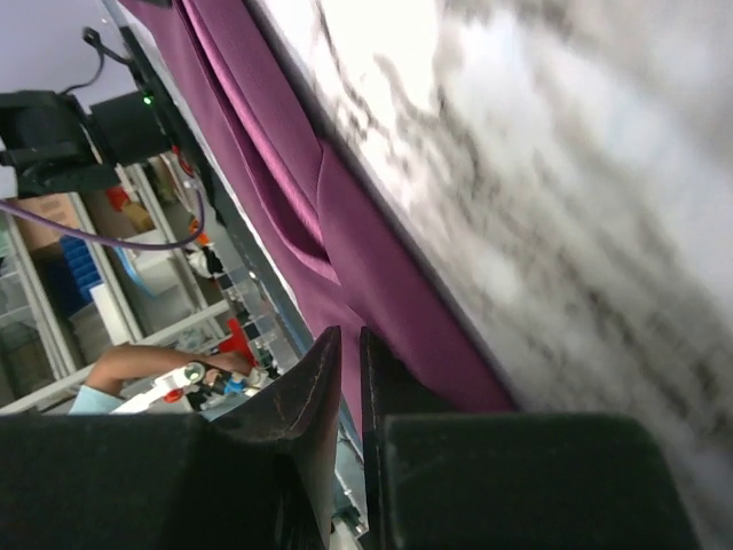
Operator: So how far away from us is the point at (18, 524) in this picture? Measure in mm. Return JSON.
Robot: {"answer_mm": 29}
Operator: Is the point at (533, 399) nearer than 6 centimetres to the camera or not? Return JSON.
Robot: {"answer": false}
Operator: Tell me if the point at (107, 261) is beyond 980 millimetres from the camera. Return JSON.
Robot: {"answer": true}
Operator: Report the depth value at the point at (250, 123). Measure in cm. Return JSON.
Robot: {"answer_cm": 12.6}
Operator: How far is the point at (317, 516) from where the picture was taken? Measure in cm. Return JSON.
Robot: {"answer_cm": 9.7}
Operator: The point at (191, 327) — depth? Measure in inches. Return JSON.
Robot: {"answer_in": 83.3}
